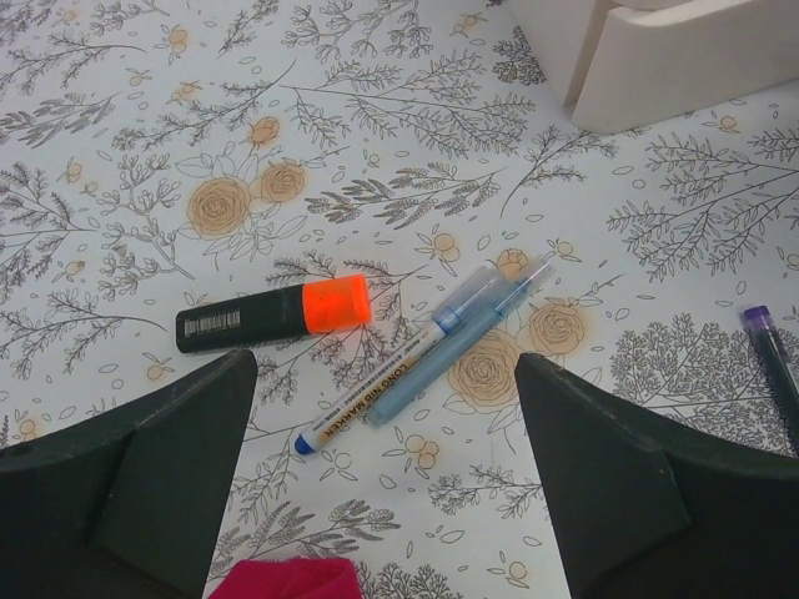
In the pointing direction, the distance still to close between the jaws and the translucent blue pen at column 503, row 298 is 7.8 centimeters.
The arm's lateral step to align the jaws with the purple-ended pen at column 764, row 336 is 17.7 centimeters to the right.
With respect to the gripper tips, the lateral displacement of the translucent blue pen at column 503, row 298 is 5.8 centimeters to the right.
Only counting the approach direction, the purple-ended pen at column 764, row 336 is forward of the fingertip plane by 5.3 centimeters.
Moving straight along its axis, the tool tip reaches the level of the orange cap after 7.8 centimeters.
